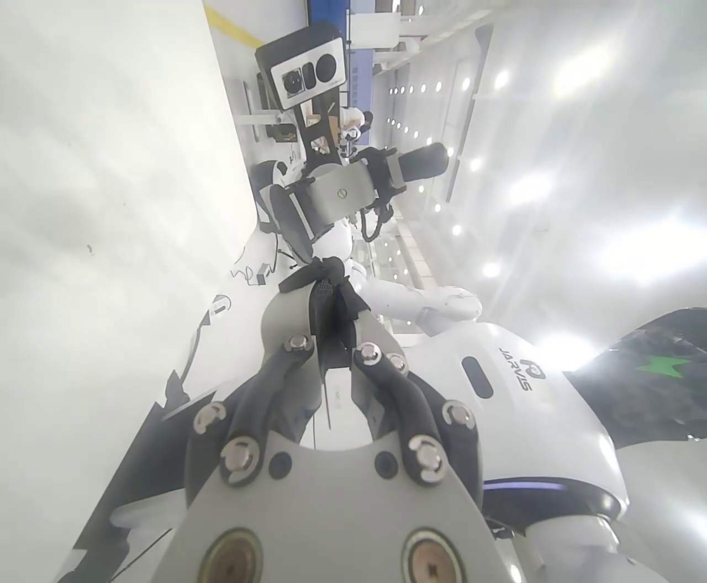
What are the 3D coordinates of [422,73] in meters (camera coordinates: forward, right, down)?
(6.005, 2.018, -5.267)

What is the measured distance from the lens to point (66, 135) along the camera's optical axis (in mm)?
249

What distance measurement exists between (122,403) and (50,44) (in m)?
0.382

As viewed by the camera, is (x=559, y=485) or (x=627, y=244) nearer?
(x=559, y=485)

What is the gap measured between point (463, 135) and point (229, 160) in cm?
649.3

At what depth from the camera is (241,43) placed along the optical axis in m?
2.128

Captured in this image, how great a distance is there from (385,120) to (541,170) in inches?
166.16

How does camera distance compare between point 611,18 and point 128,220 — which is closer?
point 128,220

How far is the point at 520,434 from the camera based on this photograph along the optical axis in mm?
322

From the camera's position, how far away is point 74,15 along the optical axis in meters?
0.259

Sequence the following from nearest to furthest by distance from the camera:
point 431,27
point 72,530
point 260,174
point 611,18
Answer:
1. point 72,530
2. point 260,174
3. point 611,18
4. point 431,27

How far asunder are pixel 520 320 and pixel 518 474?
523.8 centimetres

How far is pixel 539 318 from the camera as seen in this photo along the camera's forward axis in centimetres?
419.5

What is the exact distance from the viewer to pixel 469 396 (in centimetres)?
36.5

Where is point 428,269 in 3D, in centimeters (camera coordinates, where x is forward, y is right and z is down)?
(609.2, 220.4, -49.7)

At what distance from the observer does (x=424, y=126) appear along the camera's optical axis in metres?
6.333

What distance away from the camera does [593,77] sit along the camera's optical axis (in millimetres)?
3256
